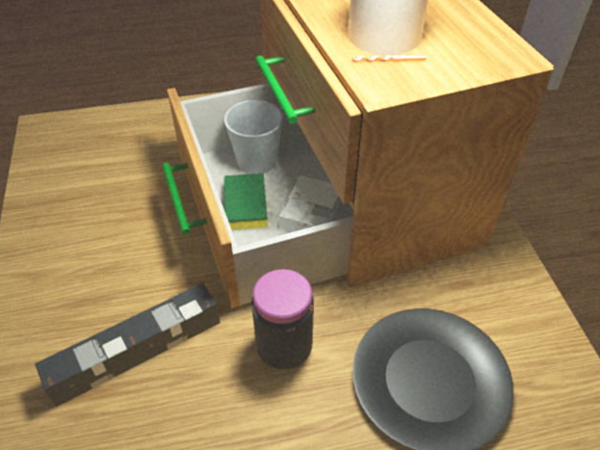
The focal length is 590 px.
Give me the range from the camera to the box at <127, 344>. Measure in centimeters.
I'd say 68.8 centimeters.
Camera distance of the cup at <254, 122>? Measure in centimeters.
It's about 93.4 centimeters away.
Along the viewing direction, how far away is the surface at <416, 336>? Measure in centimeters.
Estimated at 74.0 centimeters.
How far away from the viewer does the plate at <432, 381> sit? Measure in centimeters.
I'd estimate 70.2 centimeters.
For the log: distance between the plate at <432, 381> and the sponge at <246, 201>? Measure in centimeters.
About 35.7 centimeters.
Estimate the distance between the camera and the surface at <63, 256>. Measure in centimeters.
Roughly 83.3 centimeters.
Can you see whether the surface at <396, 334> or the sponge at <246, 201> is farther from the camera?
That would be the sponge at <246, 201>.
